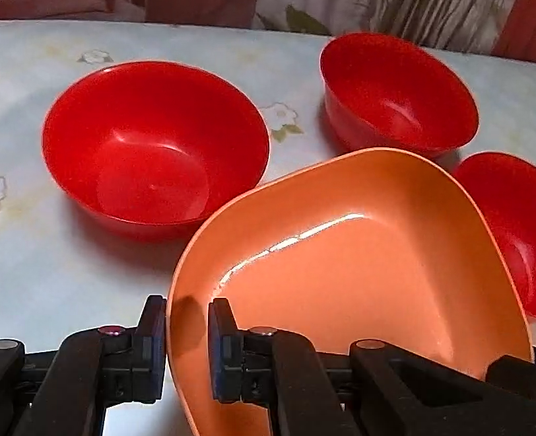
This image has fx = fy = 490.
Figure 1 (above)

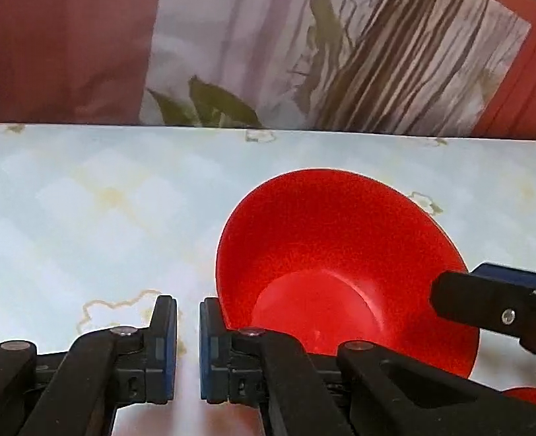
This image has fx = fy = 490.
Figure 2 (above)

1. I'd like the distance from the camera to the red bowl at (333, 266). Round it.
23 cm
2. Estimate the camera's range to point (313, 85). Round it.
35 cm
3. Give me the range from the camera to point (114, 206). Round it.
23 cm
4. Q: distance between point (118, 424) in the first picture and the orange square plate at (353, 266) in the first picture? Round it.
12 cm
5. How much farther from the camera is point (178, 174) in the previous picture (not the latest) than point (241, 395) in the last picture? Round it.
18 cm
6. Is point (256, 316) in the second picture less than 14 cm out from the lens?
no
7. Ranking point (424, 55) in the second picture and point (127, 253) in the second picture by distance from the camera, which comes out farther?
point (424, 55) in the second picture
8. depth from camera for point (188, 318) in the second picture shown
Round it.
20 cm
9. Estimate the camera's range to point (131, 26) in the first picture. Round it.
37 cm
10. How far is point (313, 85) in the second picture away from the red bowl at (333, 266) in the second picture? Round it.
17 cm
